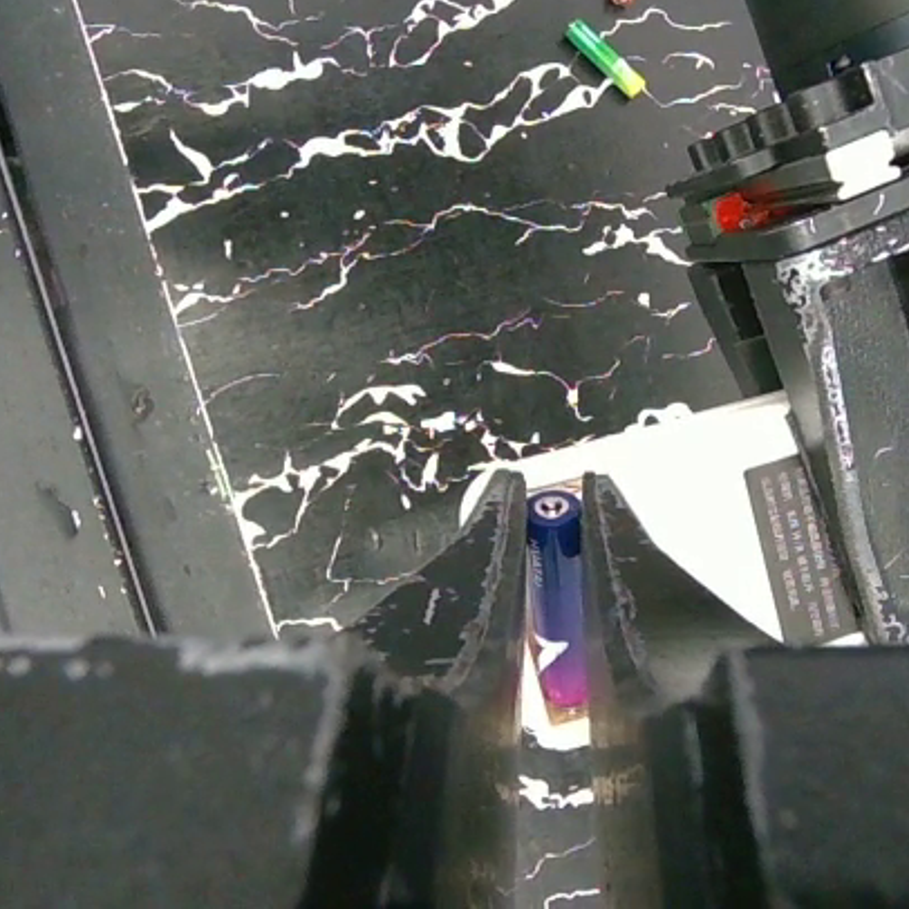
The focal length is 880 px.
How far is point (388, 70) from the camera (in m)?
0.376
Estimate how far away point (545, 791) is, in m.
0.372
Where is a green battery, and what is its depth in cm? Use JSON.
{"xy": [587, 41], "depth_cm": 40.1}
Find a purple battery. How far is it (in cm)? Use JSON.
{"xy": [556, 567], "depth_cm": 13.9}
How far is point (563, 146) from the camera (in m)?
0.400
